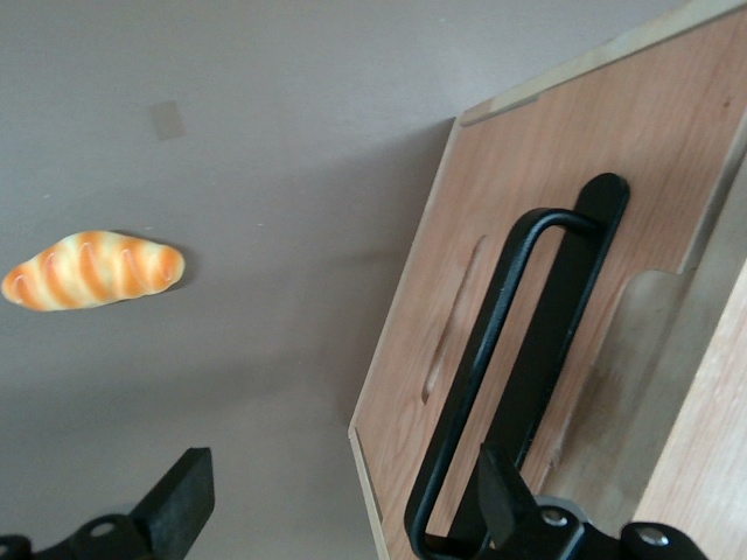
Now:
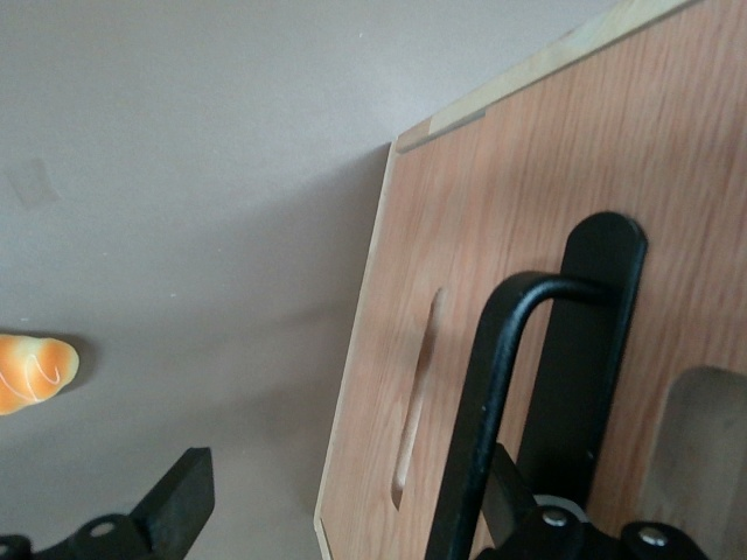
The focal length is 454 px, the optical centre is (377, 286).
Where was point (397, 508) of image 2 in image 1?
[425, 402]
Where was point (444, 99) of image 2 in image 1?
[507, 83]
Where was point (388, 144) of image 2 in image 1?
[453, 118]
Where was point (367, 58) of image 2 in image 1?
[444, 41]
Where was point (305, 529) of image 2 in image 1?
[341, 436]
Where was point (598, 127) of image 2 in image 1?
[614, 114]
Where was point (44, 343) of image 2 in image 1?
[162, 248]
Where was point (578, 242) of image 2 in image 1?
[586, 192]
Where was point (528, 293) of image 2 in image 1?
[543, 218]
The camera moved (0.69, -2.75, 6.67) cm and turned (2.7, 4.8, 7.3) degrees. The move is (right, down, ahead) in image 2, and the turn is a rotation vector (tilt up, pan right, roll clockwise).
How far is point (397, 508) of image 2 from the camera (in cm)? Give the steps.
Match in image 1: (425, 402)
Lens distortion: small
Without the rotation = (425, 402) rotated by (-2.7, -4.8, -7.3) degrees = (403, 419)
Disparity in y = 419 - 508 = -89 px
Pixels from centre = 419 - 286 = 133 px
Depth = (focal length * move down - pixels from centre * move ahead) / disparity = (454 * (-2.75) - 133 * 6.67) / (-89) = (-1248.5 - 887.11) / (-89) = -2135.61 / (-89) = 24.0 cm
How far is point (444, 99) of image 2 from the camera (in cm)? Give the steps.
Match in image 1: (507, 83)
Lens distortion: small
Without the rotation = (507, 83) rotated by (-2.7, -4.8, -7.3) degrees = (440, 100)
Disparity in x = 440 - 444 = -4 px, too small to triangulate
Depth by eye ≈ 37.9 cm
